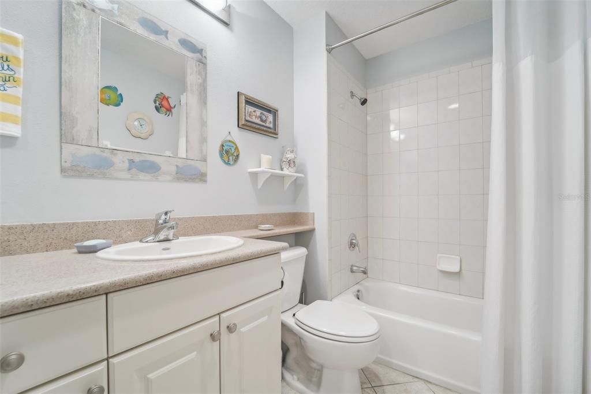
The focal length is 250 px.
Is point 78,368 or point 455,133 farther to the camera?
point 455,133

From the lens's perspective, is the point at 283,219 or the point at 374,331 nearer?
the point at 374,331

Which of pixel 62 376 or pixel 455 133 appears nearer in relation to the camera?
pixel 62 376

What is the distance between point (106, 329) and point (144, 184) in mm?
714

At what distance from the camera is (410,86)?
2.20 m

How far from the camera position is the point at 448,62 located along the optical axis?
2.05 metres

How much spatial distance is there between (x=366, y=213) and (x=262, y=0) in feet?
6.32

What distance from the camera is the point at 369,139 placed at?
242cm

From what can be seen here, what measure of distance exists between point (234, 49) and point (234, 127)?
494 millimetres

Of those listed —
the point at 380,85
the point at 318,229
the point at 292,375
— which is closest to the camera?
the point at 292,375

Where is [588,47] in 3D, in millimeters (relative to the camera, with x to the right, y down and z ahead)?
(1039, -528, 874)

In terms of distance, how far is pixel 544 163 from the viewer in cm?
96

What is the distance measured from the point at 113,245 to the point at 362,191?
192cm

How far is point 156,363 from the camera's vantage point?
0.69 meters

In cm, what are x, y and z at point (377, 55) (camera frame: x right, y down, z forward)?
(79, -137, 238)

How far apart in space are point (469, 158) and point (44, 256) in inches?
99.5

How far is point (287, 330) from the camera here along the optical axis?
1.50 m

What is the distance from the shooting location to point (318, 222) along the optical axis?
1.85m

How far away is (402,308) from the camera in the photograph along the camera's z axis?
2.12 m

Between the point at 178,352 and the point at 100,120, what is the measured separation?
95 centimetres

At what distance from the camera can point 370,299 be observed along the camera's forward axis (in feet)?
7.23

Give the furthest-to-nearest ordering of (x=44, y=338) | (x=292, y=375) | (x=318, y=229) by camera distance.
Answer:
(x=318, y=229), (x=292, y=375), (x=44, y=338)

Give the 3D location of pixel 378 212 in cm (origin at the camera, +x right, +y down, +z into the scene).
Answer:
(80, 15, 237)
